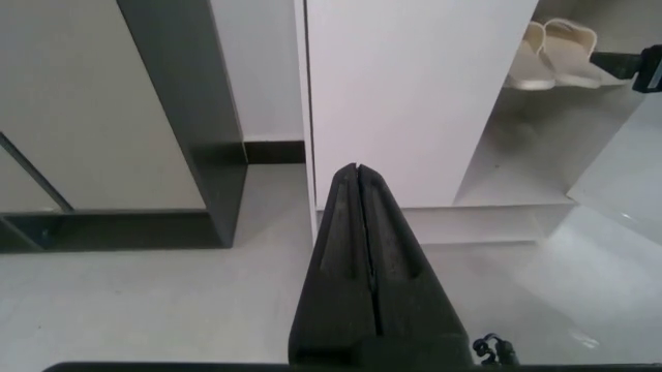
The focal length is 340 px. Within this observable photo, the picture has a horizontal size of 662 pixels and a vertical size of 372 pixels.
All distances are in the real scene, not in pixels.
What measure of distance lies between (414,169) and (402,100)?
0.427 ft

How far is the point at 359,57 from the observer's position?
0.38m

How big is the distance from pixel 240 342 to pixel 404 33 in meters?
0.52

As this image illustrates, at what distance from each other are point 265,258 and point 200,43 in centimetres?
39.7

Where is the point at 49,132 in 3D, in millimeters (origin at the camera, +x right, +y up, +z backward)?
(-378, 79, -449)

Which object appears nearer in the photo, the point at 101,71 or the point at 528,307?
the point at 101,71

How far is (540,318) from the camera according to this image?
58.7 centimetres

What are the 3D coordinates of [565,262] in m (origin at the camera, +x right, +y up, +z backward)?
(0.457, -0.139, -0.654)

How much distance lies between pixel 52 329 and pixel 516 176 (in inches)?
34.22

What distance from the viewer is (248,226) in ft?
2.34

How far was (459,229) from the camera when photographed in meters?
0.67

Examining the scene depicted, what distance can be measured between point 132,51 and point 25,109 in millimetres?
179

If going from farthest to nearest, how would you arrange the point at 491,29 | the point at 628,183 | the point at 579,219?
the point at 579,219 → the point at 628,183 → the point at 491,29

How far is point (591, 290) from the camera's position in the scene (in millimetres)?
619

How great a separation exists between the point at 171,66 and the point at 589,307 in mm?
783

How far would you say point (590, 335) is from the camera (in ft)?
1.87

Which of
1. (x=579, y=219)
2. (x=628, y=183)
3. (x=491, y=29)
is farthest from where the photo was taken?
(x=579, y=219)

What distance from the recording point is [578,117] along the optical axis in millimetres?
555

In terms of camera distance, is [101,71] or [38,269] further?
[38,269]

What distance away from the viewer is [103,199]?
1.823 ft

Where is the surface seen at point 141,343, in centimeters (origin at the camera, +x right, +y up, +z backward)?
(-32.0, -25.7, -56.7)

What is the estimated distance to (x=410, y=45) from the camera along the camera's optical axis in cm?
37.3

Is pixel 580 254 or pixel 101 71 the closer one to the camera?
pixel 101 71
